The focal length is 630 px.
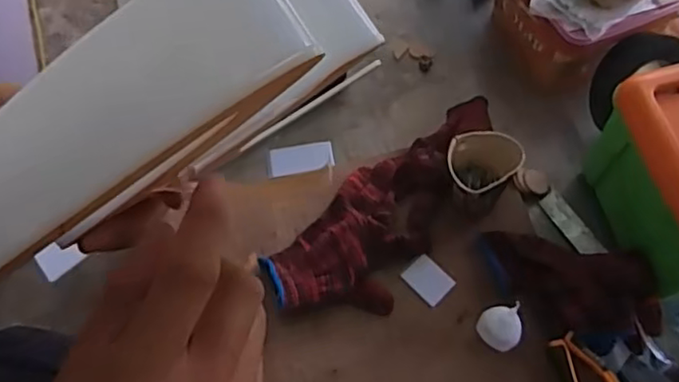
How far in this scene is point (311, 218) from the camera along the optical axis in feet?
2.407

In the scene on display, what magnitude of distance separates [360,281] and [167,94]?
0.537m

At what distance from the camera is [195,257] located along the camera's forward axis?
249 millimetres

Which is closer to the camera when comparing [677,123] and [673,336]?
[677,123]

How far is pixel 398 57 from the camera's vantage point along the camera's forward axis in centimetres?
85.8

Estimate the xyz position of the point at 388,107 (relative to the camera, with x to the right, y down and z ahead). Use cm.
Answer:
(6.5, -11.0, 82.5)

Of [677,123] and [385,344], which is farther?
[385,344]

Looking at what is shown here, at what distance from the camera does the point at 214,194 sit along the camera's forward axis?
26.8 cm

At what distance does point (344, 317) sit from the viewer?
0.694 meters

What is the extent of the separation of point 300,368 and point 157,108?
0.530 metres

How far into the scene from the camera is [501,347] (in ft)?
2.167

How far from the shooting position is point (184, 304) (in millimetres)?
245

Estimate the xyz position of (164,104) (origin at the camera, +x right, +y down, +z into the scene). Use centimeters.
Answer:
(-5.1, -2.6, 19.0)

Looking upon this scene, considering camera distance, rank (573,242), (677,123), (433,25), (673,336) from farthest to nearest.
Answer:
1. (433,25)
2. (573,242)
3. (673,336)
4. (677,123)

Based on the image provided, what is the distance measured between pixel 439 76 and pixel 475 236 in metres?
0.240

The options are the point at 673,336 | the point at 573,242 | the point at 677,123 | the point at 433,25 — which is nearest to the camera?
the point at 677,123

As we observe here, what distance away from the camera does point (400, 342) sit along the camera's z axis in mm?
680

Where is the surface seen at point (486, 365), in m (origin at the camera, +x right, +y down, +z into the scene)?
(0.155, 0.183, 0.664)

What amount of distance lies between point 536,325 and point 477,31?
0.427 meters

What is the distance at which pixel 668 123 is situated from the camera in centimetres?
58.5

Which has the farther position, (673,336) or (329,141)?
(329,141)

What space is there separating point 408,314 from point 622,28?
416mm

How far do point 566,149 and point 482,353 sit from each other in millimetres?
329
